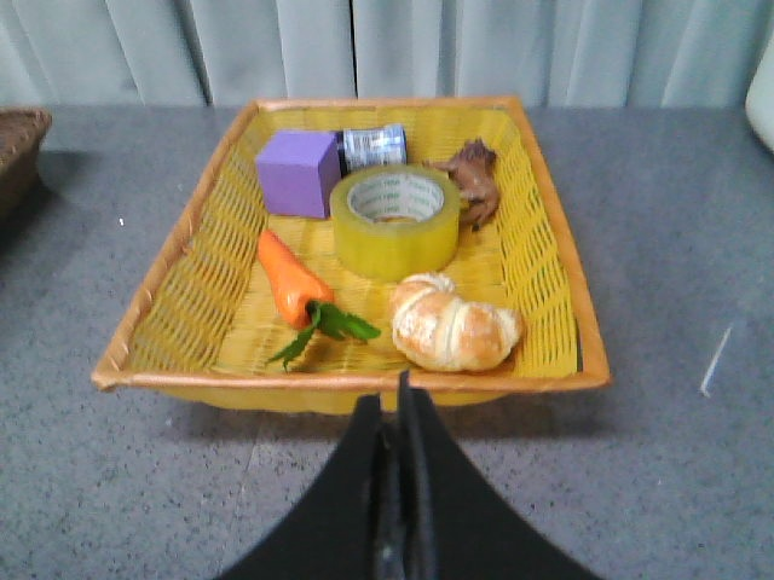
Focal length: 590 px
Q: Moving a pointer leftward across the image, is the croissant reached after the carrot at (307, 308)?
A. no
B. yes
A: A
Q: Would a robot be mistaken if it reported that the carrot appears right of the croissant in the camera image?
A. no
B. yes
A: B
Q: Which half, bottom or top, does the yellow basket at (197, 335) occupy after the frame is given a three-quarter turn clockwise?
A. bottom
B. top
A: A
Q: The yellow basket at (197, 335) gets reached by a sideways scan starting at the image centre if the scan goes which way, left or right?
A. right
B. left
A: B
